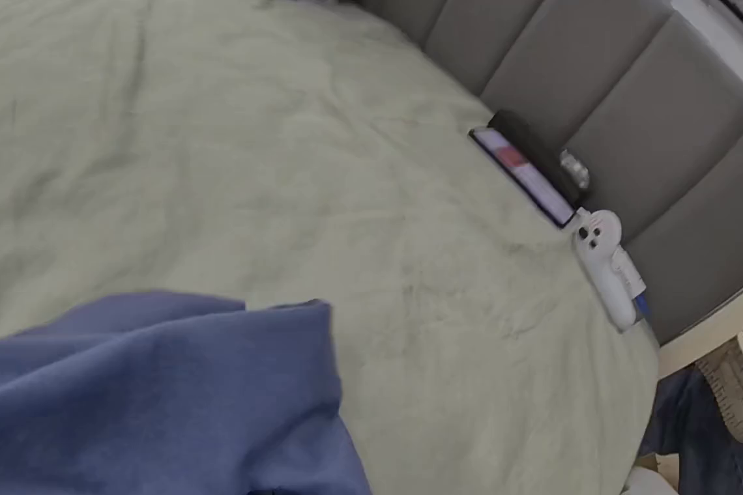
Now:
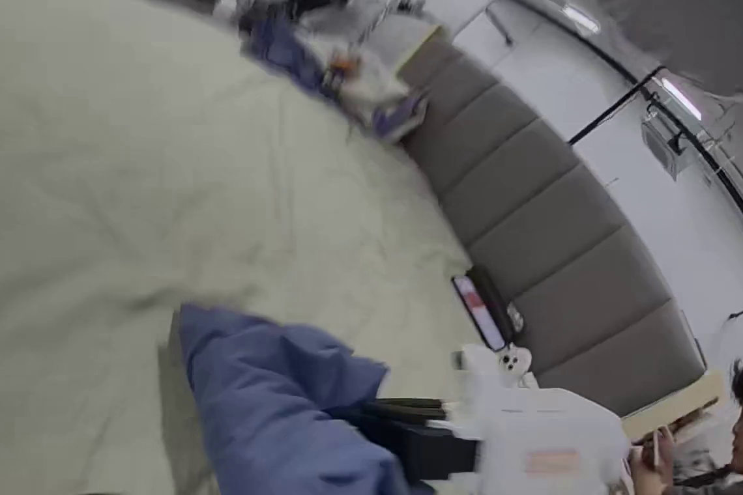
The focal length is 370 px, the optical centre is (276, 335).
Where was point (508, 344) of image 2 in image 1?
[576, 210]
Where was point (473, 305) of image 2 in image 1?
[513, 163]
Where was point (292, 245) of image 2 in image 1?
[128, 147]
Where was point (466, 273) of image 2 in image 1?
[489, 124]
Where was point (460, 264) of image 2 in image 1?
[475, 113]
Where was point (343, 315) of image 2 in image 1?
[246, 235]
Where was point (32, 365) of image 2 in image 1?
out of view
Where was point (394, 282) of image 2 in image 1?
[367, 150]
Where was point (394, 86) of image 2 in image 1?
out of view
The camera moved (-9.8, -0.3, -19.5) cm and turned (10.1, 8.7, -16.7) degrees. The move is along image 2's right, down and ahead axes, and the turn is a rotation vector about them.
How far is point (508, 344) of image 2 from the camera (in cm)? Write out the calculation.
Same point in image 1: (576, 210)
Lens distortion: too large to triangulate
Depth ≈ 62.2 cm
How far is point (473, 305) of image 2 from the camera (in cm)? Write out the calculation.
Same point in image 1: (513, 163)
Lens distortion: too large to triangulate
Depth ≈ 61.4 cm
